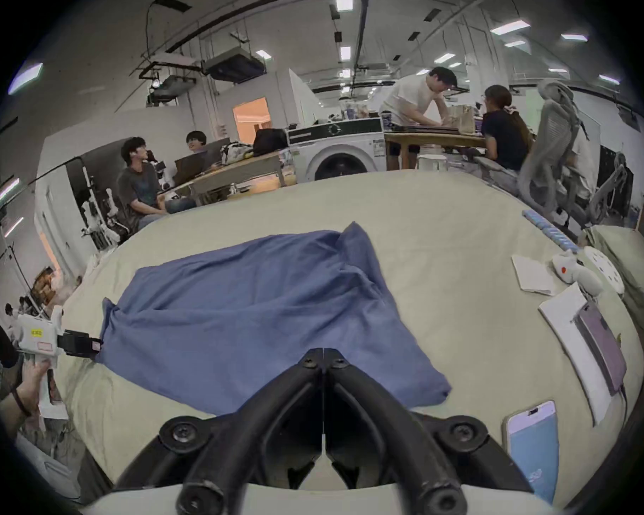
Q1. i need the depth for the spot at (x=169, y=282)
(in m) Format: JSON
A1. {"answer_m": 0.360}

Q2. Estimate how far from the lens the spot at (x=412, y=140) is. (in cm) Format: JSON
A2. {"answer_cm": 100.3}

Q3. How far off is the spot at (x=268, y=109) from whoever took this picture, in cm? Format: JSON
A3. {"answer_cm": 469.9}

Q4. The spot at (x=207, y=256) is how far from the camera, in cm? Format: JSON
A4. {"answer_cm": 41.4}

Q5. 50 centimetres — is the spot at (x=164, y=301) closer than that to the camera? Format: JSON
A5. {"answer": true}

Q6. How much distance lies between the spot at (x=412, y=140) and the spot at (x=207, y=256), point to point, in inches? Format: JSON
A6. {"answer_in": 48.1}

